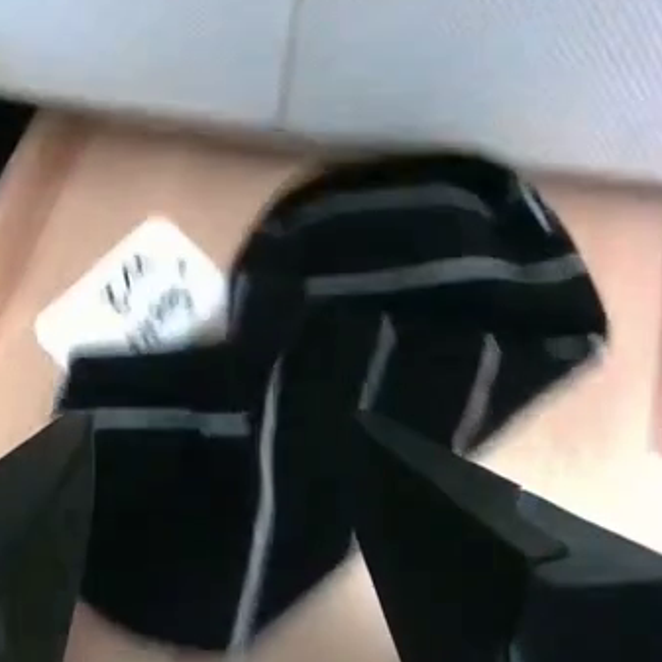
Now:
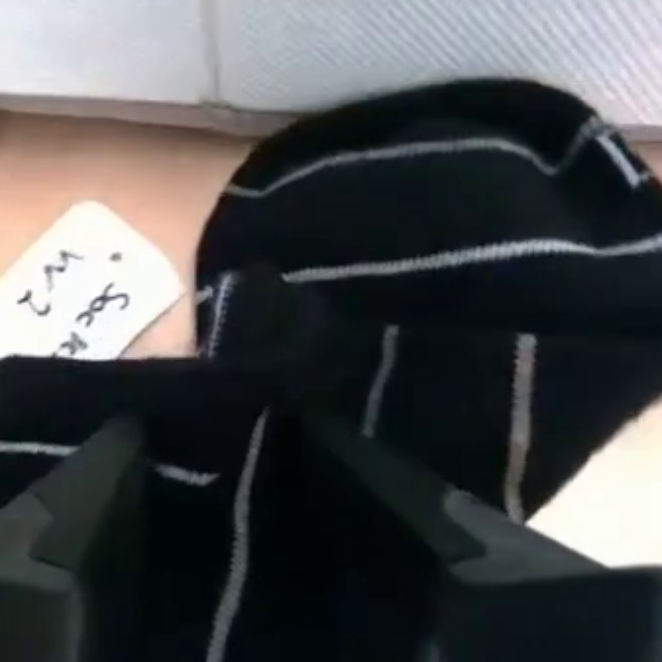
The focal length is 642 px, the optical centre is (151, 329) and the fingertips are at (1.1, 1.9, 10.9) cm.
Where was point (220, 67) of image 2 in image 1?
[288, 101]
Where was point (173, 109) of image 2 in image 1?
[240, 129]
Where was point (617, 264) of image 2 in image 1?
[537, 289]
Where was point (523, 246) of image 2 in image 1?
[477, 274]
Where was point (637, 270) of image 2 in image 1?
[549, 292]
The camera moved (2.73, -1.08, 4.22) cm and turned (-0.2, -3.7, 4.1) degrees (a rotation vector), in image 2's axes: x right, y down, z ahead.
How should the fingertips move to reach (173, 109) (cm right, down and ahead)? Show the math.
Match in image 1: (240, 129)
Lens distortion: small
Corrected for the turn = (240, 129) rotated by (0.2, 3.7, -4.1) degrees = (268, 117)
Parallax in x = 268 - 173 = 95 px
Pixels from centre = 268 - 151 = 117 px
Depth = (focal length * move right - pixels from centre * move ahead) / parallax = (642 * 2.73 - 117 * 4.22) / 95 = (1752.66 - 493.74) / 95 = 1258.92 / 95 = 13.3 cm
Right of the camera = (x - centre x) * depth / focal length = (173 - 151) * 13.3 / 642 = 0.5 cm
Down from the camera = (y - centre y) * depth / focal length = (109 - 329) * 13.3 / 642 = -4.6 cm
Offset = (right, down, depth) - fingertips = (0.5, -4.6, 13.3) - (1.1, 1.9, 10.9) = (-0.6, -6.5, 2.4) cm
Between the fingers? no
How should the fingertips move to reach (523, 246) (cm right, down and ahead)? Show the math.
Match in image 1: (477, 274)
Lens distortion: small
Corrected for the turn = (477, 274) rotated by (0.2, 3.7, -4.1) degrees = (526, 244)
Parallax in x = 526 - 523 = 3 px, too small to triangulate
Depth by eye ~ 10.0 cm
Right of the camera = (x - centre x) * depth / focal length = (523 - 151) * 10.0 / 642 = 5.8 cm
Down from the camera = (y - centre y) * depth / focal length = (246 - 329) * 10.0 / 642 = -1.3 cm
Offset = (right, down, depth) - fingertips = (5.8, -1.3, 10.0) - (1.1, 1.9, 10.9) = (4.7, -3.2, -0.9) cm
Between the fingers? no
